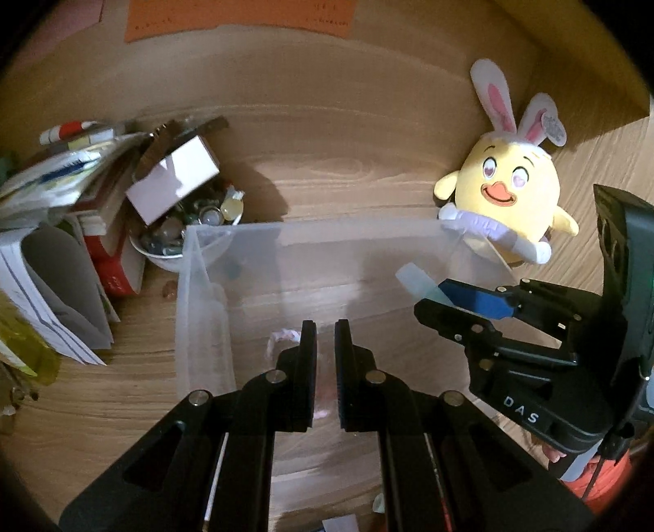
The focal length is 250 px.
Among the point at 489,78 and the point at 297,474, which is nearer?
the point at 297,474

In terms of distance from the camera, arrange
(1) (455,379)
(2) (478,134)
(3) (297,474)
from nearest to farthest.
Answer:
(3) (297,474) < (1) (455,379) < (2) (478,134)

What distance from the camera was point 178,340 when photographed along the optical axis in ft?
0.32

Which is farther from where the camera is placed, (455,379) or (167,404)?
(455,379)

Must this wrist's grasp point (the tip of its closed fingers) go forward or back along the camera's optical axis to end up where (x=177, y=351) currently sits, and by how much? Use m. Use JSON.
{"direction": "back", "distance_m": 0.038}

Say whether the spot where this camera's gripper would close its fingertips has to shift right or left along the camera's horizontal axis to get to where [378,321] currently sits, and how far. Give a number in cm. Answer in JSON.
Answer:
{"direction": "right", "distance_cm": 4.7}

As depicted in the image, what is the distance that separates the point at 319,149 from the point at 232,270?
16.1 cm

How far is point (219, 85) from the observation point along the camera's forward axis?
167 mm

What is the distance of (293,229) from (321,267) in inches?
2.01

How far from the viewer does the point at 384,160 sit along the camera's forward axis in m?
0.29

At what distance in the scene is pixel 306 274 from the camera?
210 mm

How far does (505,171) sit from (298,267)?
26.5 centimetres

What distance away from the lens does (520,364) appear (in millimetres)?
87

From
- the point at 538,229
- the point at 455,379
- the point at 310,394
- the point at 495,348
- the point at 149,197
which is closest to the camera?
the point at 310,394

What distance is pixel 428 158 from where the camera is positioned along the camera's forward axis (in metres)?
0.31

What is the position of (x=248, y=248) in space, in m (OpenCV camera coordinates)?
(-0.054, -0.011, 0.170)

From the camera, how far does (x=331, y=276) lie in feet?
0.73

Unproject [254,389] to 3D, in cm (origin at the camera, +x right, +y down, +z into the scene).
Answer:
(-2.3, 3.9, 7.0)

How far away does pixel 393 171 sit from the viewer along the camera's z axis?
0.31 meters

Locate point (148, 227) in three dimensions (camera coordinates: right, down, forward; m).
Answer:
(-0.143, -0.030, 0.163)

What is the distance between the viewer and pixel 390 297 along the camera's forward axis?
237 millimetres

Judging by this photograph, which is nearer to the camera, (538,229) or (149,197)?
(149,197)

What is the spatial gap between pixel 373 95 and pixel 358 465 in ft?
1.09

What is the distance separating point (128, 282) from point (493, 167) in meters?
0.40

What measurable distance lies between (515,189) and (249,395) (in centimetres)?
32.0

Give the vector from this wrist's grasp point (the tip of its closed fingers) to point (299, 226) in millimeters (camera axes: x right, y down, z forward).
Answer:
(-18, -61, 38)

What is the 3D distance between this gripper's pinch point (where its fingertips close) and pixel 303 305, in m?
0.09
